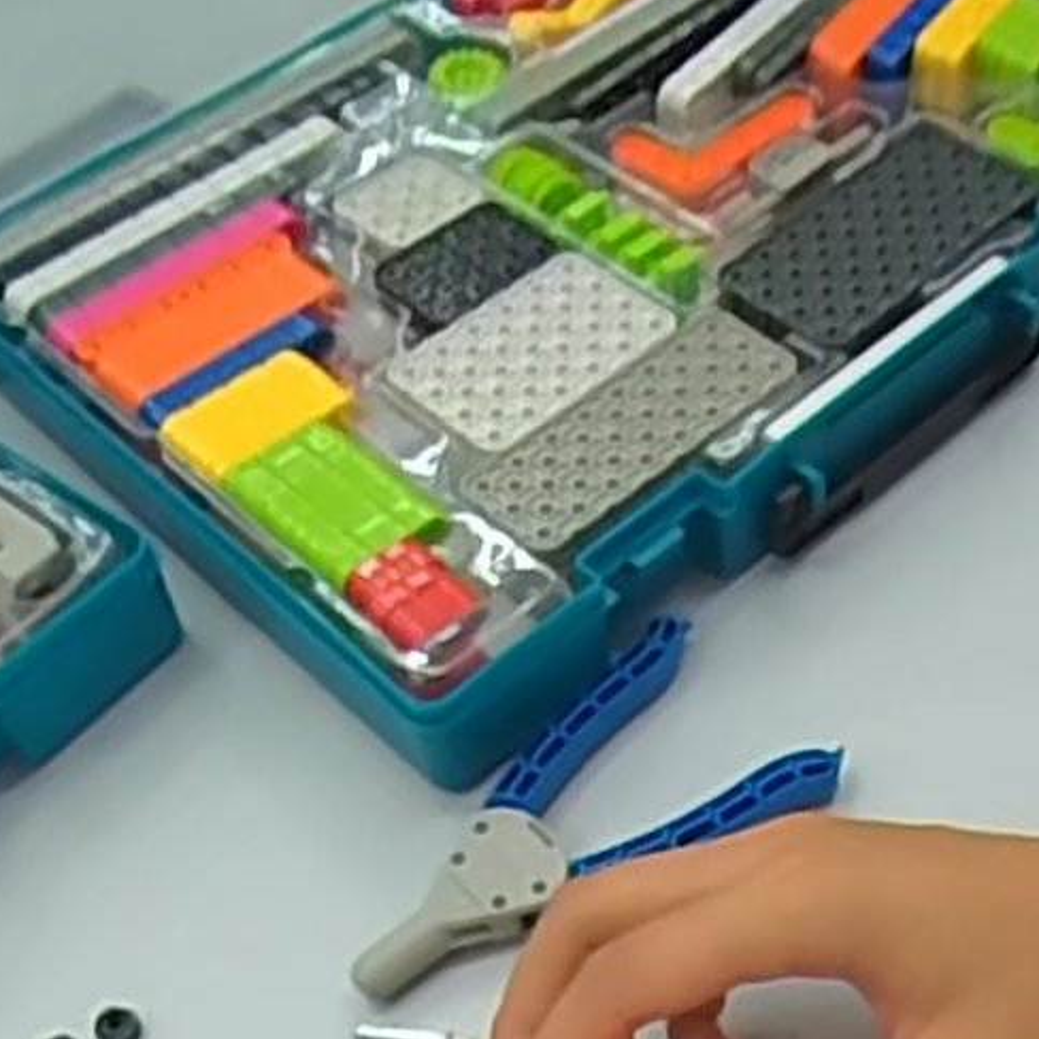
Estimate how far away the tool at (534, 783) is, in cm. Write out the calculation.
Edge pixels: (692, 632), (352, 975)
Real size parallel to the image plane ~ 12.5 cm
Size in pixels = sqrt((692 - 352)**2 + (975 - 632)**2) = 483 px
Focal length ~ 1680 px
Distance = focal length * real size / size in pixels = 1680 * 12.5 / 483 = 43.5 cm
